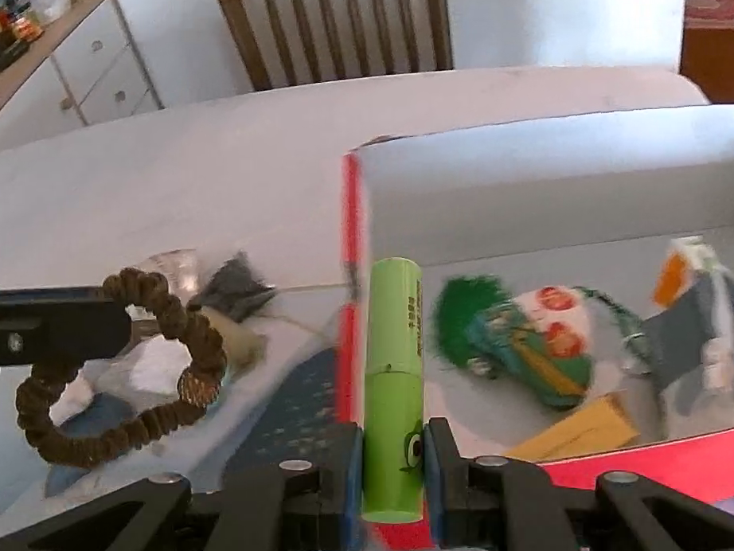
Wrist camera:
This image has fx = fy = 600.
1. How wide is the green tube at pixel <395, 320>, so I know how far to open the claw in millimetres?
15mm
